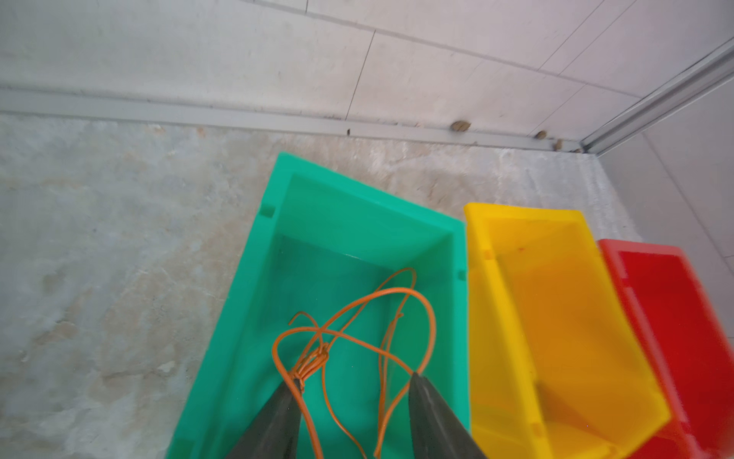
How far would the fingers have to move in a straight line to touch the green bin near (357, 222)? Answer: roughly 9.5 centimeters
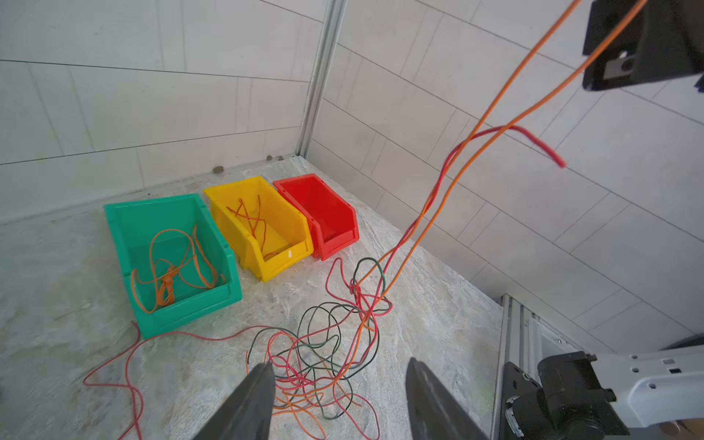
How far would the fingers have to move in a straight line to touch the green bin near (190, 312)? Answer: roughly 30.2 centimeters
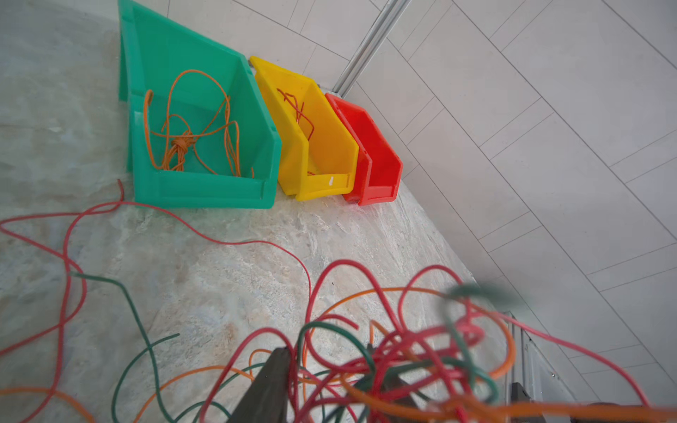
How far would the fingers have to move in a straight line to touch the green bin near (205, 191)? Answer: roughly 17.5 centimeters
